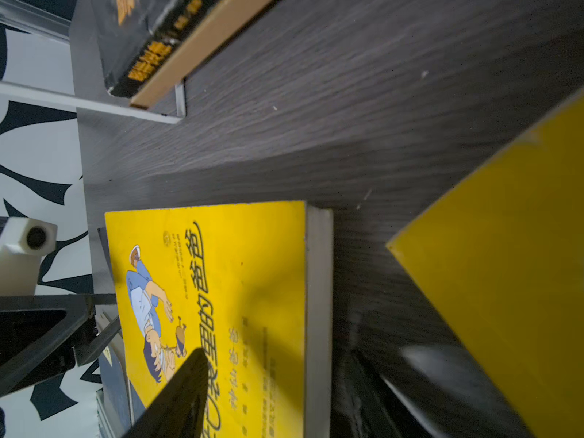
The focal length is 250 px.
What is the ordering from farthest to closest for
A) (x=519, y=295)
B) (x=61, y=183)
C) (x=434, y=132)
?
(x=61, y=183), (x=434, y=132), (x=519, y=295)

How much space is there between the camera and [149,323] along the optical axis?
0.173 m

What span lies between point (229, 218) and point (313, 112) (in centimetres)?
5.7

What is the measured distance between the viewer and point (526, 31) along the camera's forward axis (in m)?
0.067

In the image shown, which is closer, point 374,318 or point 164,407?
point 164,407

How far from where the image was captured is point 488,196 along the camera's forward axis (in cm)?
6.0

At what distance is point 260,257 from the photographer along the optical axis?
95mm

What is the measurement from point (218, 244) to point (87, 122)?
17.96 inches

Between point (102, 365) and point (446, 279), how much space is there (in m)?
0.567

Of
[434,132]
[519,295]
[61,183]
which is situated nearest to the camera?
[519,295]

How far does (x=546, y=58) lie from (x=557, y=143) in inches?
1.10

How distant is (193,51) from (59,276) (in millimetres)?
611

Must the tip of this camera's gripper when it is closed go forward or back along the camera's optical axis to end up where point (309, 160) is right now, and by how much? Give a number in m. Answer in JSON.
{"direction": "forward", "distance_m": 0.018}

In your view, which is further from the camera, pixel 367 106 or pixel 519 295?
pixel 367 106

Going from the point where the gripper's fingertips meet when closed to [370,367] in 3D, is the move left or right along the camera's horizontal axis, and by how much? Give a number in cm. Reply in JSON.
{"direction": "right", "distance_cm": 3.4}

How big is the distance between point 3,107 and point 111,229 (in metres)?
0.485

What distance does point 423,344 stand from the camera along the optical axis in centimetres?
8.7

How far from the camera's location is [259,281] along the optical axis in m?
0.096

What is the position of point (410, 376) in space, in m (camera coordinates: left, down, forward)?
(-0.042, 0.052, 0.090)

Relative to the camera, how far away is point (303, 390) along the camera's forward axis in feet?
0.280

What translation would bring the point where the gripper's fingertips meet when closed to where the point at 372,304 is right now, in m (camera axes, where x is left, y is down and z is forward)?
(-0.038, -0.020, 0.004)

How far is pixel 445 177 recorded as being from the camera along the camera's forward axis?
0.080 metres

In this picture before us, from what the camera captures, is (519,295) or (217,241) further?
(217,241)

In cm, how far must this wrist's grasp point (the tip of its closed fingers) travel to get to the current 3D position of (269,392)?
1.3

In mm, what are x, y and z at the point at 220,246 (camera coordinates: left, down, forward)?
(33, 12, 111)

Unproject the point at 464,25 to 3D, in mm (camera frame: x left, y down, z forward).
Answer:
(-49, -52, 74)

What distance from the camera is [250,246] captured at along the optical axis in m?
0.098
